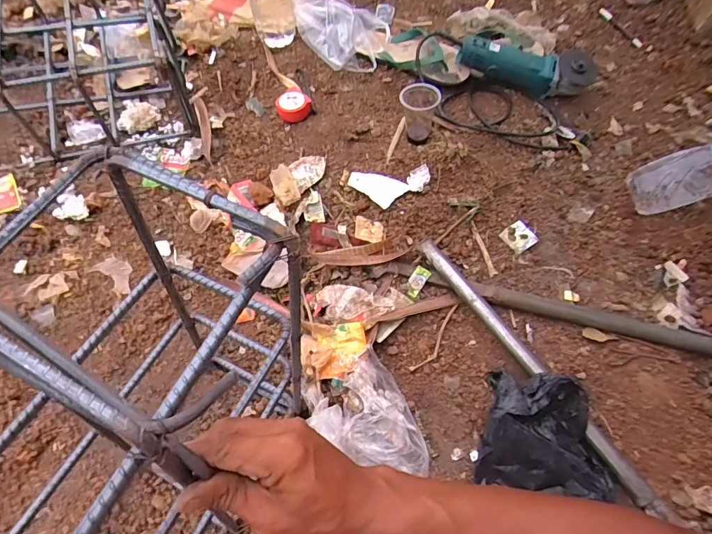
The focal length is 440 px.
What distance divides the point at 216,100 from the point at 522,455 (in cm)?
83.5

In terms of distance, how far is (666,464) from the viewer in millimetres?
561

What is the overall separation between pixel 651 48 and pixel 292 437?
1193mm

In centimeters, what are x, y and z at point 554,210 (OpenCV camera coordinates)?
(35.9, -10.2, 78.6)

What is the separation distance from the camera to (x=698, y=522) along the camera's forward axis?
0.525 metres

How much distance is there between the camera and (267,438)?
27.9 cm

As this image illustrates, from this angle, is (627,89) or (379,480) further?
(627,89)

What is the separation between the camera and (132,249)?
0.711m

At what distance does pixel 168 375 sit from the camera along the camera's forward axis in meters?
0.624

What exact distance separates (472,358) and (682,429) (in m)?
0.286

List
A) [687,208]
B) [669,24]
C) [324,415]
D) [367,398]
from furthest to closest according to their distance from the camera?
[669,24]
[687,208]
[367,398]
[324,415]

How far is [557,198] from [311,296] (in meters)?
0.485

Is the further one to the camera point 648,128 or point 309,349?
point 648,128

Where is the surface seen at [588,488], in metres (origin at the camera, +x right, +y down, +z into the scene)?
(0.282, 0.268, 0.527)

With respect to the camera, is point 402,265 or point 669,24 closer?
point 402,265

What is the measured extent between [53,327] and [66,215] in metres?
0.197

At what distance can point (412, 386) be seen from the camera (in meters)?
0.610

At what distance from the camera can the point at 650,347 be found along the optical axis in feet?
2.079

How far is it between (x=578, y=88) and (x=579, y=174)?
7.21 inches

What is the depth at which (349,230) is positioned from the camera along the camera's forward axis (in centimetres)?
73.7

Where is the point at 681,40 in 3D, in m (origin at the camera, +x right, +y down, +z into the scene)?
(0.750, -0.521, 1.000)

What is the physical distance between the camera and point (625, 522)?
306 millimetres

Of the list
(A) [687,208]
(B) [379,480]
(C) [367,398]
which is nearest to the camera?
(B) [379,480]
